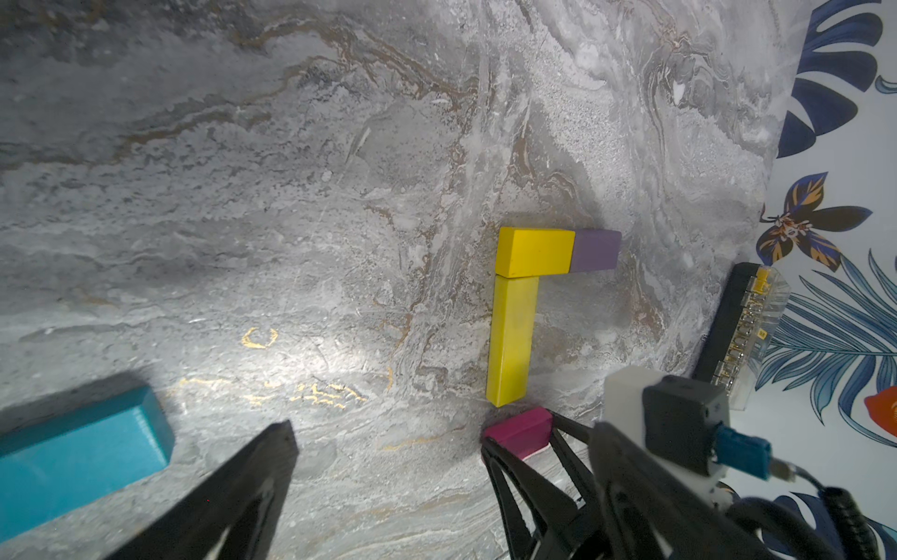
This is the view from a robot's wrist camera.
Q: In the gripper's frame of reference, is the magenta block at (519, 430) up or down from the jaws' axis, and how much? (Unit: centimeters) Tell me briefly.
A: Move 12.6 cm down.
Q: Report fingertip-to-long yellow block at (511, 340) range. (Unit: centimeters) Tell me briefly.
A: I'd put it at 12.9 cm.
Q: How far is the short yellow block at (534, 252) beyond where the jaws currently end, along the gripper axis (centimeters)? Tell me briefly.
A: About 12.8 cm, forward only.
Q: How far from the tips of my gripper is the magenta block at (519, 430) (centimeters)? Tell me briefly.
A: 17.1 cm, roughly.
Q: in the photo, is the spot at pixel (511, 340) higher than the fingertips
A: Yes.
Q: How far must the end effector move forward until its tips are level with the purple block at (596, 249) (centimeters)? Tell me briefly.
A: 16.0 cm from the fingertips.
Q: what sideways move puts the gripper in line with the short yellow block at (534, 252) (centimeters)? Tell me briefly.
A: Something like 6.1 cm right.
